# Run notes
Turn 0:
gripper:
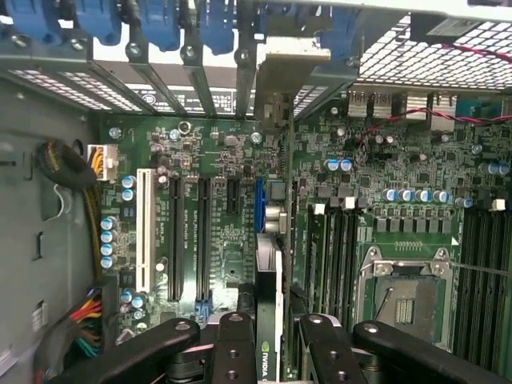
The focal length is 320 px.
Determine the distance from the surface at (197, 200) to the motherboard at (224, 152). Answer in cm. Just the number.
4.0

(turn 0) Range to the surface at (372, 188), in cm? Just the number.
23.8

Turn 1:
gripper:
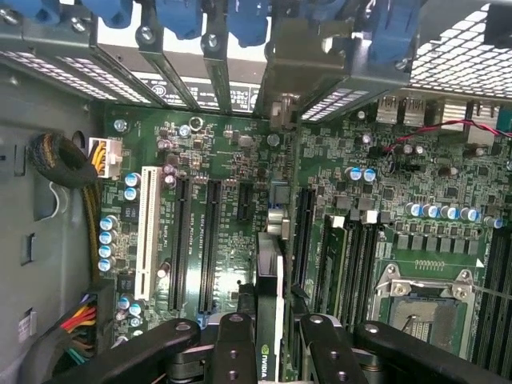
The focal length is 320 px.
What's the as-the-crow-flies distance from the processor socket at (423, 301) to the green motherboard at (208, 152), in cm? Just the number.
18.5

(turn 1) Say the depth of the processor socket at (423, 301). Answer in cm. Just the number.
22.4

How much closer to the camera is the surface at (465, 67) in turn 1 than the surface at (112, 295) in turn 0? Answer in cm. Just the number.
8.0

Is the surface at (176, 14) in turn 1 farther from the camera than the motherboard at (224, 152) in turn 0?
no

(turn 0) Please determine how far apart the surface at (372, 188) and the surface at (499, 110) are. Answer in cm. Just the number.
10.6

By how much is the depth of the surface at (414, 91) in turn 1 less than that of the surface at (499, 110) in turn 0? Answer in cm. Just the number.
5.1

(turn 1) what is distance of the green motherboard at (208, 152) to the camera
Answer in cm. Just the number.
20.9

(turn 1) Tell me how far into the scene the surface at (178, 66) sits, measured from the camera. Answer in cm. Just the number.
11.5

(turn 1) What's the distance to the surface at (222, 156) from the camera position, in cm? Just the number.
21.0

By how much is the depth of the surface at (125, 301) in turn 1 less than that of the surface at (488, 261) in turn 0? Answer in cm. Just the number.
3.7

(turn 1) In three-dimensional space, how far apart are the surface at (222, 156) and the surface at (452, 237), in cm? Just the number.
17.1

